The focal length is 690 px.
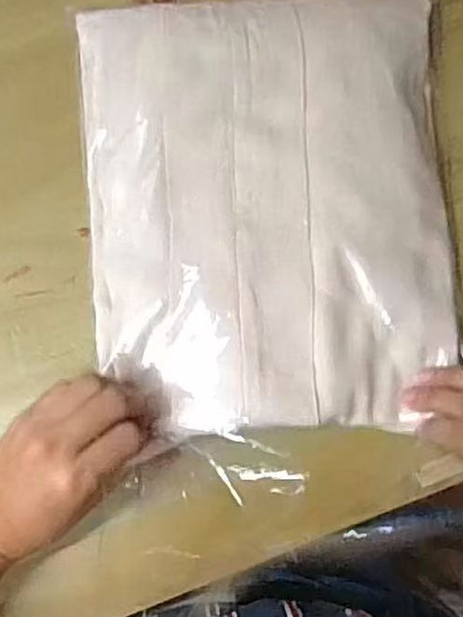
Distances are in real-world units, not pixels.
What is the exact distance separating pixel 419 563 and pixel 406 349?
11.9 centimetres

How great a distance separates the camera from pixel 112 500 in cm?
38.1

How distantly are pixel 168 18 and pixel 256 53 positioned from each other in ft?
0.183

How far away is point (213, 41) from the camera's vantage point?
428mm

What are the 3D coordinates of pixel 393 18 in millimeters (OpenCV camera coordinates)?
(93, -163, 436)

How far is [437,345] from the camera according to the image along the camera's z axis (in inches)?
15.58

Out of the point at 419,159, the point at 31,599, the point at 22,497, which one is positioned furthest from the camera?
the point at 419,159

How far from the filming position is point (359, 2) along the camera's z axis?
17.32 inches

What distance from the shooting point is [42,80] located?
0.449m

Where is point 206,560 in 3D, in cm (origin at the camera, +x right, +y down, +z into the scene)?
(-1.4, 14.4, 37.7)

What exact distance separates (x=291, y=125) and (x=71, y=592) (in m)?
0.293

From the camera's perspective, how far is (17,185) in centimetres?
43.5

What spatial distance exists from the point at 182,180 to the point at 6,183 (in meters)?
0.113

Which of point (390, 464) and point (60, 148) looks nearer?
point (390, 464)

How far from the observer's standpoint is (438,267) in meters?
0.401

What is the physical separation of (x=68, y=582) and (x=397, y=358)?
0.744 feet

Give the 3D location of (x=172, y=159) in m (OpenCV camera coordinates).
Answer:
(-0.033, -0.080, 0.408)

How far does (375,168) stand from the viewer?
408mm

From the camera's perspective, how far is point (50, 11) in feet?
1.514

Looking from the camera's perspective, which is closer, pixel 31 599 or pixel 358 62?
pixel 31 599

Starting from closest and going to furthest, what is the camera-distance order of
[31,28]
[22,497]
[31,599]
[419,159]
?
[22,497] < [31,599] < [419,159] < [31,28]

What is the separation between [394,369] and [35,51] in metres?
0.290

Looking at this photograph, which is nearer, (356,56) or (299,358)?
(299,358)
